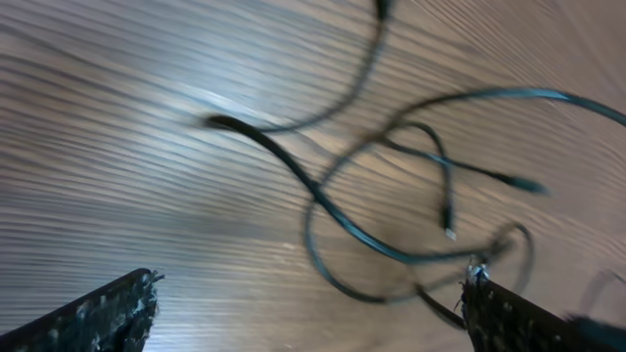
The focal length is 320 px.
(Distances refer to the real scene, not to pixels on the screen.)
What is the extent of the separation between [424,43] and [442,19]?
0.03 metres

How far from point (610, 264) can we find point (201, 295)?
696 millimetres

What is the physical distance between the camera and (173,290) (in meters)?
0.19

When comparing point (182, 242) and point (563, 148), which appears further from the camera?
point (563, 148)

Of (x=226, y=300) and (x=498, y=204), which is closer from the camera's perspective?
(x=226, y=300)

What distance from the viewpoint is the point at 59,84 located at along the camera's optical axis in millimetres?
150

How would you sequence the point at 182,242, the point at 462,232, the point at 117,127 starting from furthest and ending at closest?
the point at 462,232
the point at 182,242
the point at 117,127

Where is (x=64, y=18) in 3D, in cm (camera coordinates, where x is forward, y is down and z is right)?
(14.7, -7.4, -11.7)

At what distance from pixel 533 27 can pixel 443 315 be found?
0.32 m

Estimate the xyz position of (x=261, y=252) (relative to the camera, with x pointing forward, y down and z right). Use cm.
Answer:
(21.7, 5.2, -3.6)

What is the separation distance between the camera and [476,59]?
0.29 m

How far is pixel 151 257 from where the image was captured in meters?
0.18

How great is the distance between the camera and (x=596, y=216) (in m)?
0.49

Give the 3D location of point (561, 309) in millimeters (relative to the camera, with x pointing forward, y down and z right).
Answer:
(483, 204, 381)

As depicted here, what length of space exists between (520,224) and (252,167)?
345 mm

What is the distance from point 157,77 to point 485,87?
0.29 m

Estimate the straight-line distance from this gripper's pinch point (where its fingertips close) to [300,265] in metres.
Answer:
0.14

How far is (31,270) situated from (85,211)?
0.04 meters

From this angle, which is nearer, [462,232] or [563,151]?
[462,232]

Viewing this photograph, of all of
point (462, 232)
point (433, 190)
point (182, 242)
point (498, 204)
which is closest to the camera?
point (182, 242)

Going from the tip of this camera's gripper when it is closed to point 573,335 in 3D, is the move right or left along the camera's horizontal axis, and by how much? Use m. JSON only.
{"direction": "right", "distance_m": 0.051}

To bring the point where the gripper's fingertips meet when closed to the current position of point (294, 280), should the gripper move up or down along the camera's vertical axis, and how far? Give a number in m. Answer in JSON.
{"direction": "down", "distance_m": 0.042}

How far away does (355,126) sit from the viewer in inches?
9.39

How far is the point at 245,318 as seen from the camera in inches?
8.61

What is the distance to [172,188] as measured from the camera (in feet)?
0.60

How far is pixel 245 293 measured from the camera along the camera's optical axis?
0.22 metres

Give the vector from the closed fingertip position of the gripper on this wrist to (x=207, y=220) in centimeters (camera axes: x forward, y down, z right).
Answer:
(10.0, -0.7, -6.4)
